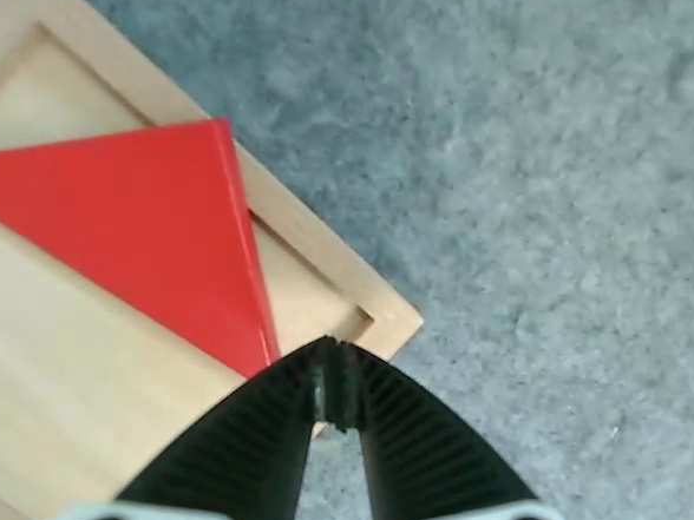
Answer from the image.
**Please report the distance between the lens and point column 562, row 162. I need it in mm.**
140mm, roughly.

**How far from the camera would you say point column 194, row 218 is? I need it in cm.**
About 12.2cm.

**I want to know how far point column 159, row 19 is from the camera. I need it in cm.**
It's roughly 12.9cm from the lens.

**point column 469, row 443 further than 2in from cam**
yep

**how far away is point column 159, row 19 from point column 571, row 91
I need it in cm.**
Around 10.4cm, point to point.

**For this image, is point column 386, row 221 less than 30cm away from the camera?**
yep

